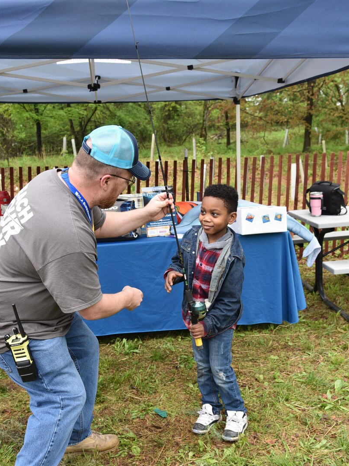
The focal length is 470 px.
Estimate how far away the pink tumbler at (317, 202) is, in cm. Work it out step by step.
Endpoints: (316, 191), (316, 216)
Physical size ~ 23.1 cm
Size in the image = 216 - 191 = 25 px
Depth = focal length * physical size / size in the image = 470 * 23.1 / 25 = 434.3 cm
